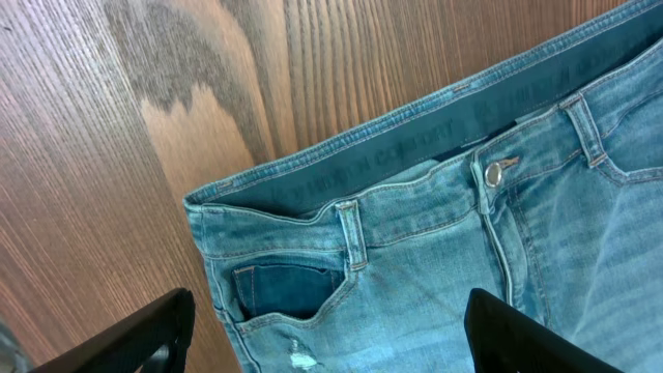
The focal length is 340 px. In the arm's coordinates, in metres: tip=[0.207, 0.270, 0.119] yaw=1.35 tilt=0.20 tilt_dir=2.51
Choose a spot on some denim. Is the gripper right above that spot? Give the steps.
Denim: pixel (348, 262)
Going straight down, the gripper lands at: (315, 188)
Offset right in the picture ≈ 0.021 m
Offset up in the picture ≈ -0.050 m
Picture right, in the arm's axes = (cos(yaw), sin(yaw)) = (cos(1.35), sin(1.35)) = (0.219, 0.976)
Picture up, in the arm's axes = (-sin(yaw), cos(yaw)) = (-0.976, 0.219)
Move = offset right × picture right + offset up × picture up = 0.021 × (0.219, 0.976) + (-0.050) × (-0.976, 0.219) = (0.053, 0.010) m
Goal = tip + move = (0.207, 0.270) + (0.053, 0.010) = (0.260, 0.280) m
Length of the move = √(0.053² + 0.010²) = 0.054 m
Lined up (within 0.02 m)? 0.054 ≥ 0.02, so no
